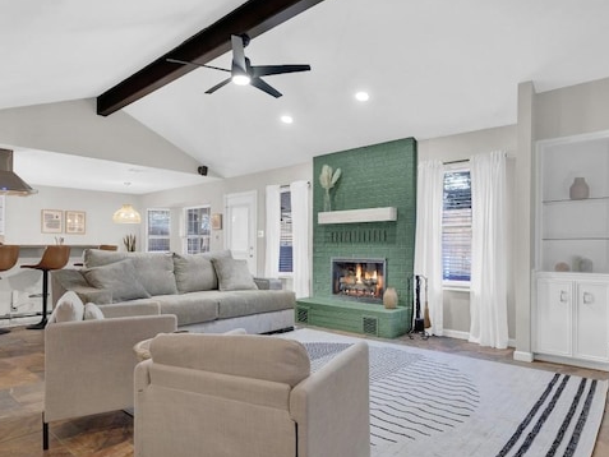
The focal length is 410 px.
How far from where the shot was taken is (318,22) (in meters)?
3.83

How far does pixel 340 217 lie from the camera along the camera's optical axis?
5872mm

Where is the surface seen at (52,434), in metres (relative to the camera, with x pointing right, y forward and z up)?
(-1.47, 2.37, -1.21)

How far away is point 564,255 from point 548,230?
0.30m

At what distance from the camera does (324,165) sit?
247 inches

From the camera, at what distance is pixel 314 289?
642cm

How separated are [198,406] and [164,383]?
7.2 inches

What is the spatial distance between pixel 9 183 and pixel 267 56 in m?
3.99

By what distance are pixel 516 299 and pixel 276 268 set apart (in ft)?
12.9

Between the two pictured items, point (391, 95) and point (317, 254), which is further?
point (317, 254)

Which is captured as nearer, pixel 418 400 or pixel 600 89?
pixel 418 400

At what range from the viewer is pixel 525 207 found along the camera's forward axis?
3.96 m

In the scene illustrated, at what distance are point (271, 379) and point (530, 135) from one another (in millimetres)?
3745

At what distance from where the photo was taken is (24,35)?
122 inches

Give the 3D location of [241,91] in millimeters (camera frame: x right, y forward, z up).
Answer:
(-813, 5322, 1783)

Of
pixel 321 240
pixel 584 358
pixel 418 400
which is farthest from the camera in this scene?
pixel 321 240

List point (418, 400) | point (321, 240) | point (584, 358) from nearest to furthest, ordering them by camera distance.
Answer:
point (418, 400), point (584, 358), point (321, 240)

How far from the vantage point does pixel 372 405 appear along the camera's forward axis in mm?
2787

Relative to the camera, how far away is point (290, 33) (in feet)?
13.4

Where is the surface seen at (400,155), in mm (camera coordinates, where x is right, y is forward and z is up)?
(1279, 5434, 978)

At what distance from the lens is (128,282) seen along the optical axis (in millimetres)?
4191

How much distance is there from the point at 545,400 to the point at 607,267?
5.74 ft

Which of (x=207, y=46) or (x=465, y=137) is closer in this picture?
(x=207, y=46)
